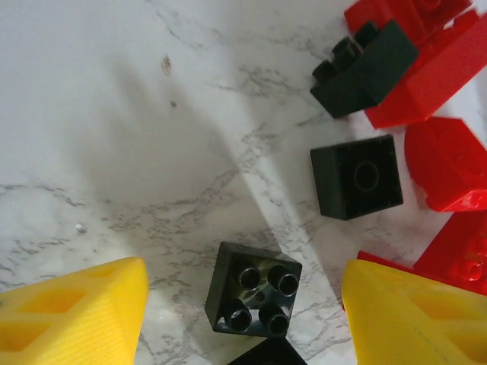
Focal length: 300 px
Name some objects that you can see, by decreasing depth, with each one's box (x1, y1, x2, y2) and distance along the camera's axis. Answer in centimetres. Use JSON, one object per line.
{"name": "red toy brick", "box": [414, 211, 487, 295], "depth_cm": 15.1}
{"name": "red toy brick", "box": [405, 117, 487, 211], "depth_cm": 14.0}
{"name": "red toy brick", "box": [365, 10, 487, 129], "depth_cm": 12.7}
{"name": "black toy brick", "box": [310, 135, 403, 221], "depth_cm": 12.6}
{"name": "black toy brick", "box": [205, 242, 302, 337], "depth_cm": 11.6}
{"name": "black toy brick", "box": [310, 21, 419, 118], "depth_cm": 11.5}

